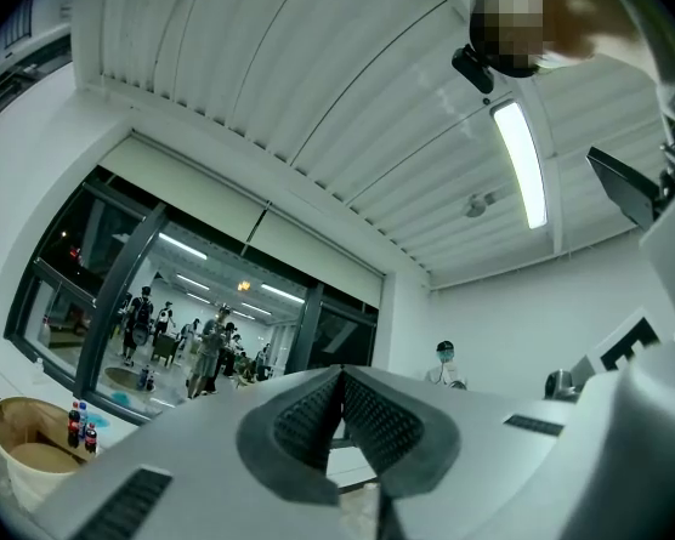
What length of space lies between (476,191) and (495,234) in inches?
29.13

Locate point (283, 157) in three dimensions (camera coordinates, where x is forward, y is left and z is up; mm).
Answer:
(1568, 514, 1089)

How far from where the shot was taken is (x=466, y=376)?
1933 mm

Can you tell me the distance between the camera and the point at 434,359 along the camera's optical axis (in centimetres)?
234.4

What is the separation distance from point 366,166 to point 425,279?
1961 millimetres

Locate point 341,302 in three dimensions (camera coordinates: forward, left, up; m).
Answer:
(2.015, -0.047, -0.367)

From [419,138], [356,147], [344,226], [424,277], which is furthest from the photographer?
[424,277]

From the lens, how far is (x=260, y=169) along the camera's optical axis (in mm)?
1470

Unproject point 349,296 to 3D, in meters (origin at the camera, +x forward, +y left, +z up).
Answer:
(2.148, -0.137, -0.318)

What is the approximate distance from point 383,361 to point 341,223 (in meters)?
1.579

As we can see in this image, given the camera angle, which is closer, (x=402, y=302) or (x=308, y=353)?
(x=308, y=353)

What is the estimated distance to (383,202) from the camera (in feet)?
5.985

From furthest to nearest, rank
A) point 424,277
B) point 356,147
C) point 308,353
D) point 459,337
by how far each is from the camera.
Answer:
point 424,277 → point 459,337 → point 308,353 → point 356,147

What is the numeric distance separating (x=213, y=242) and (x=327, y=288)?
1.259 m

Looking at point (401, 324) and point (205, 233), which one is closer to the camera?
point (205, 233)

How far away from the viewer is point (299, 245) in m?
1.808

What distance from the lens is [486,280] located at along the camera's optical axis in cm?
228.3

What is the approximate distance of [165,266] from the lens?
371.6 centimetres

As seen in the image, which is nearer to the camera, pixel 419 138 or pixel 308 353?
pixel 419 138

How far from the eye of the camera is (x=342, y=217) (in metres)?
1.932

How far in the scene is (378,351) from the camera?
199.7 cm

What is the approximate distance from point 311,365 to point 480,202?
205.5cm

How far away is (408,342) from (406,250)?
4.026 feet
